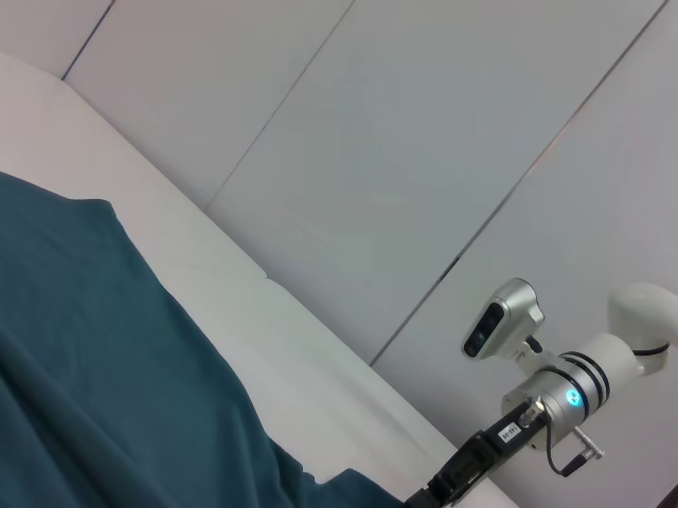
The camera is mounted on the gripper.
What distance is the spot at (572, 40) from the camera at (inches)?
The spot at (572, 40) sits about 34.3in away.
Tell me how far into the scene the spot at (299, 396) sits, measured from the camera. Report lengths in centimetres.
66.8cm or so.
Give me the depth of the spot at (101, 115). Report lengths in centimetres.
Roughly 113.7cm.
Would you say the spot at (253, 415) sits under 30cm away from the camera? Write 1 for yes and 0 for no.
0
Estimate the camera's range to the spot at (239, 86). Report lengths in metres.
It's 1.054m away.
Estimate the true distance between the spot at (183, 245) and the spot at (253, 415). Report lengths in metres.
approx 0.365m
